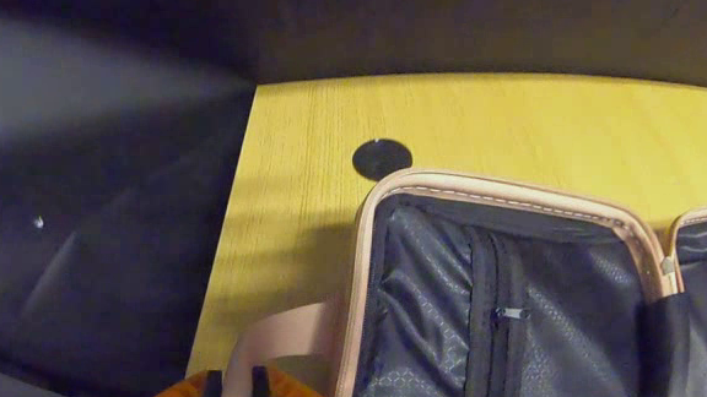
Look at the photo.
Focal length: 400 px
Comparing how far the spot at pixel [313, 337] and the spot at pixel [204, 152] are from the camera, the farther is the spot at pixel [204, 152].
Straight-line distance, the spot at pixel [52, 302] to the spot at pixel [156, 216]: 6.1 inches.
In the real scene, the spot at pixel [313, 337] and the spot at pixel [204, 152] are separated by 11.5 inches, point to point.
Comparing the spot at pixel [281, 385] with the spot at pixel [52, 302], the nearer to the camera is the spot at pixel [281, 385].
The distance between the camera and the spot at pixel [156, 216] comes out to 14.3 inches.
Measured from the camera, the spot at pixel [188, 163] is 15.1 inches away.
